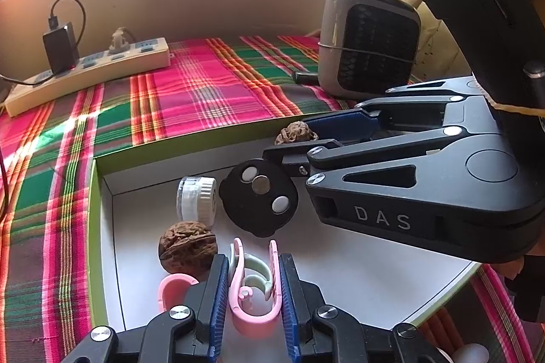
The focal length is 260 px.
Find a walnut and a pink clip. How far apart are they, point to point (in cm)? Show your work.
Walnut: pixel (188, 247), depth ≈ 11.8 cm
Pink clip: pixel (250, 325), depth ≈ 9.9 cm
Gap across the image ≈ 4.1 cm
Depth gap = 11.8 - 9.9 = 1.9 cm
Straight-line distance = √(gap across the image² + depth gap²) = √(4.1² + 1.9²) = 4.5 cm
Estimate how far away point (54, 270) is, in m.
0.123
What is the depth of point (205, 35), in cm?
42.9
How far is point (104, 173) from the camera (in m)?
0.146
